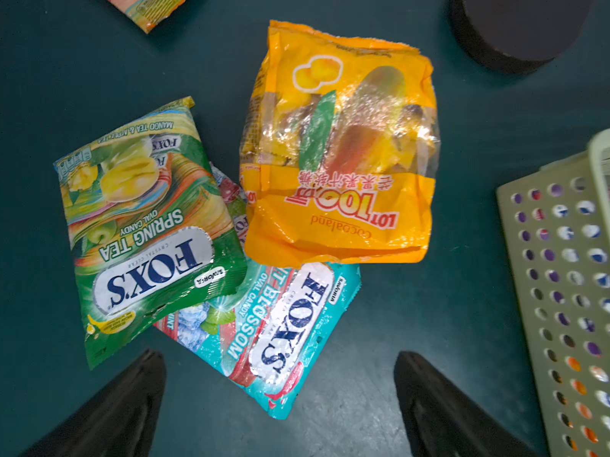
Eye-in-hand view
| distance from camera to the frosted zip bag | Not visible |
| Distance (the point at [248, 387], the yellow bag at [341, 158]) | 180 millimetres |
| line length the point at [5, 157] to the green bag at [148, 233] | 167 millimetres |
